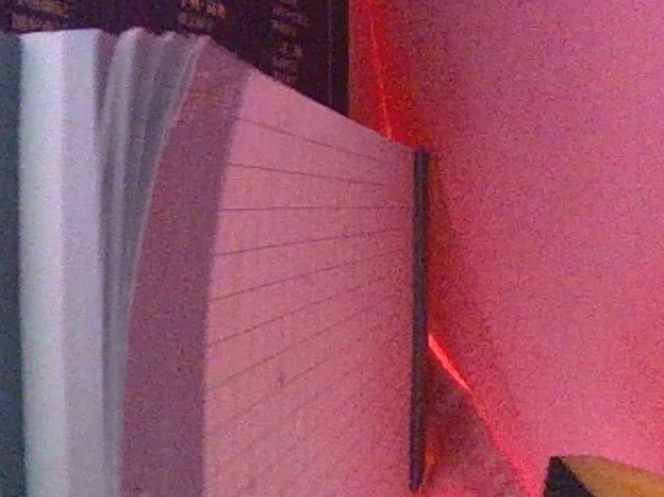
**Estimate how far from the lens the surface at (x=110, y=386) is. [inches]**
2.4 in.

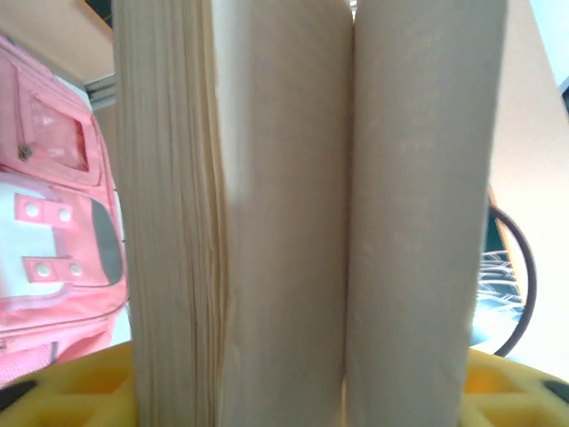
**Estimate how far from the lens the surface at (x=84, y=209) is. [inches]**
15.8 in.

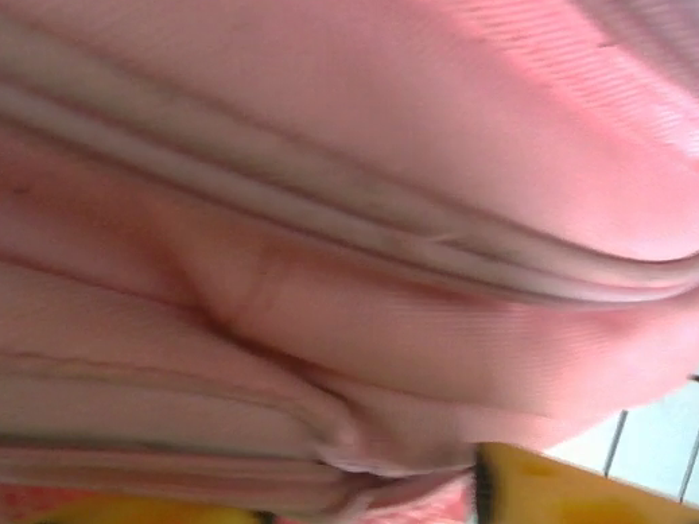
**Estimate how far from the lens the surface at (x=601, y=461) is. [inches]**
10.9 in.

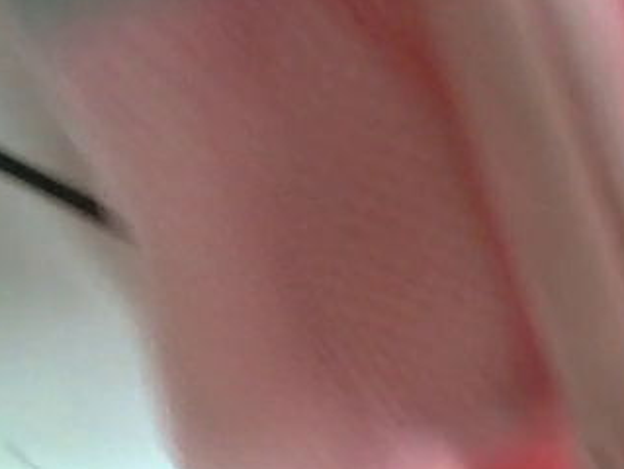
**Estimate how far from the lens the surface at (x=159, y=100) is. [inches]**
5.1 in.

